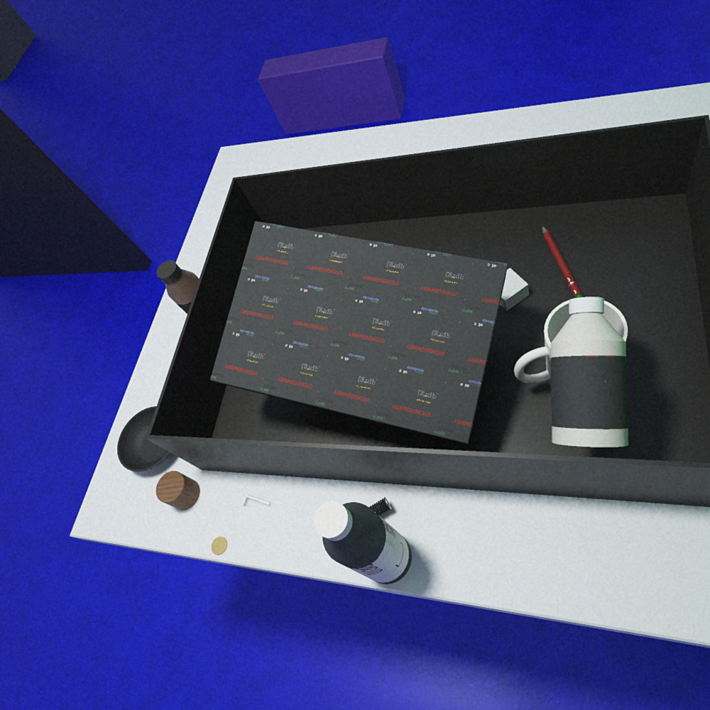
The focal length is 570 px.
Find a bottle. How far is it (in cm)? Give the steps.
Pixel: (588, 379)
Endpoints: (587, 297), (590, 446)
Apparent size = sqrt((590 - 587)^2 + (446 - 297)^2) = 149 px
True size: about 13.2 cm
Distance = focal length * true size / apparent size = 570 * 13.2 / 149 = 50.5 cm
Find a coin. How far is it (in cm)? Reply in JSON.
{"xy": [219, 545], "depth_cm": 68.6}
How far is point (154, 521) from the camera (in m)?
0.73
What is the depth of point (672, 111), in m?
0.79
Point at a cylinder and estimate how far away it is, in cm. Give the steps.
Pixel: (177, 490)
Endpoints: (158, 481), (196, 500)
Apparent size = sqrt((196 - 158)^2 + (500 - 481)^2) = 42 px
True size: about 5.3 cm
Distance = focal length * true size / apparent size = 570 * 5.3 / 42 = 71.9 cm
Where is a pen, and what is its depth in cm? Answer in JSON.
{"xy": [561, 264], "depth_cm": 71.3}
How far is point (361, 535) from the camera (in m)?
0.49
